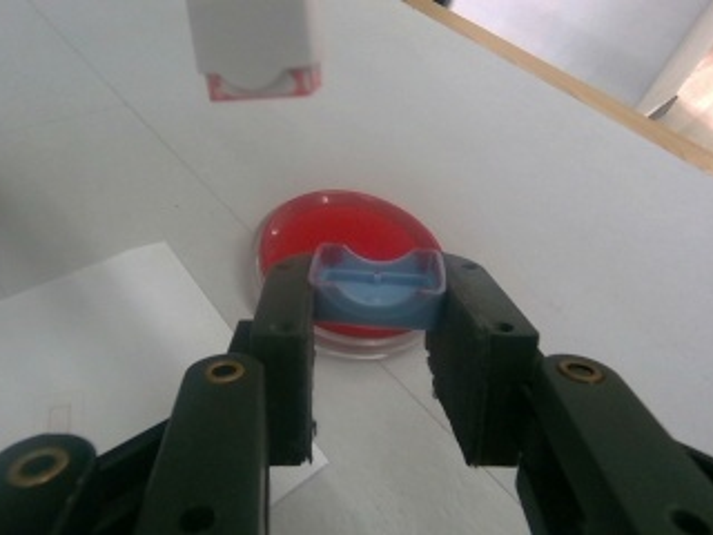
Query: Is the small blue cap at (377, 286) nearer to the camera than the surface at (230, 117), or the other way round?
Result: The small blue cap at (377, 286)
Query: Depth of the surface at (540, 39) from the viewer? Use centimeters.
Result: 153.2cm
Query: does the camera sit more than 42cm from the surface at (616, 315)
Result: No
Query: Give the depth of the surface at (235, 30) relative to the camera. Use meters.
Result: 0.089m
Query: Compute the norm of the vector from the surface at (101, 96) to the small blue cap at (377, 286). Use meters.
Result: 0.235m
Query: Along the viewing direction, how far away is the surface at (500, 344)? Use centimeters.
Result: 7.2cm
